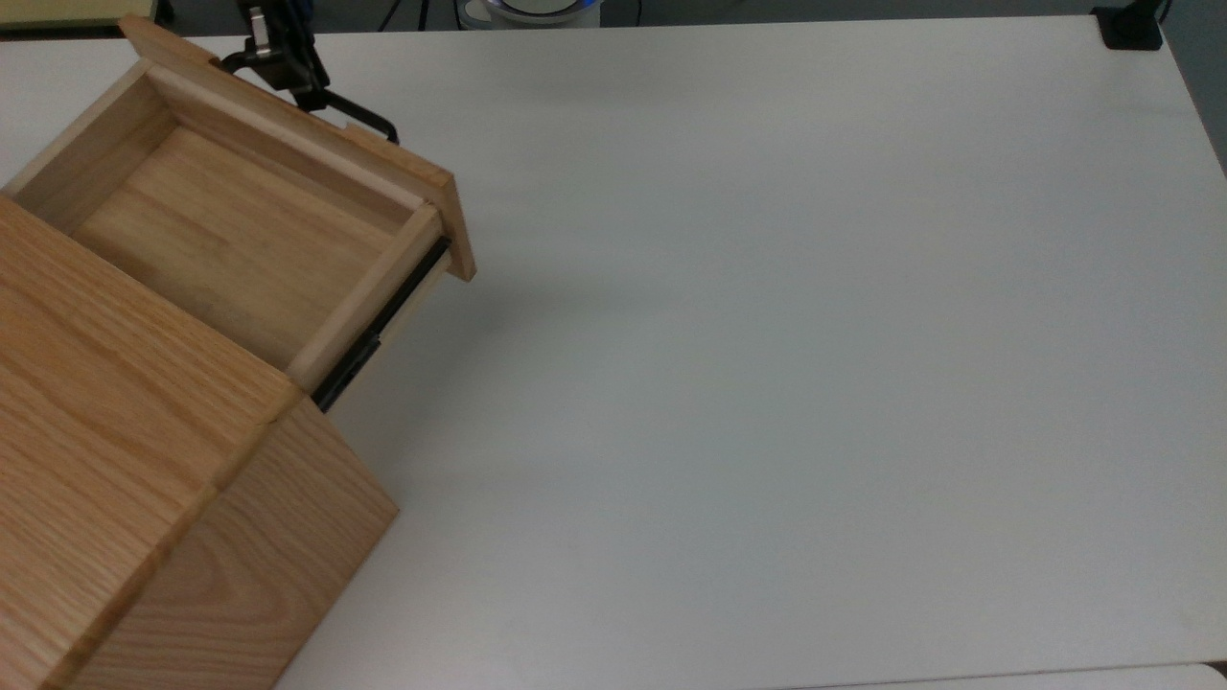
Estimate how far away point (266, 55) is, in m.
0.594
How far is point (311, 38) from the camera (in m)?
0.675
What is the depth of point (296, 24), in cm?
62.5
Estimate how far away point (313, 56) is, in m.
0.688
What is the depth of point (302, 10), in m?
0.649
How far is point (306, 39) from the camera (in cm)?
63.7
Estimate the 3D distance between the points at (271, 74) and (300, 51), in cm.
3.9
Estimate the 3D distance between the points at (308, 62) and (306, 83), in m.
0.021
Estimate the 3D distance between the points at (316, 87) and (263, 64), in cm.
8.3
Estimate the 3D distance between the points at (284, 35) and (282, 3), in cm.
2.3
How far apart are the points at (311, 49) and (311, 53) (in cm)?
0.3
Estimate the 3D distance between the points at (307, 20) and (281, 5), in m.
0.049
